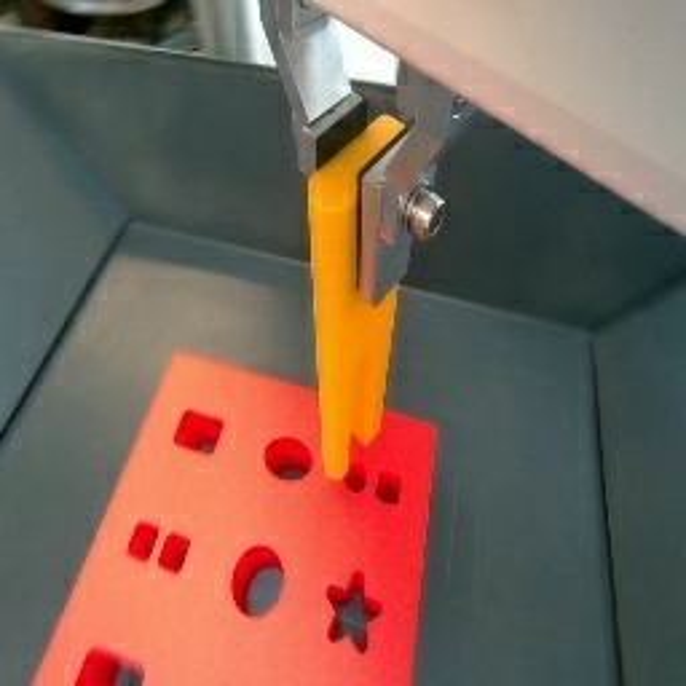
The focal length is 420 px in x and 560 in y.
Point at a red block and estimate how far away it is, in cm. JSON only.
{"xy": [223, 491], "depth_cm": 31.2}
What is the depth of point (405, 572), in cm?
28.5
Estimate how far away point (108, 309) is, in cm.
45.0
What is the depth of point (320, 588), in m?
0.282
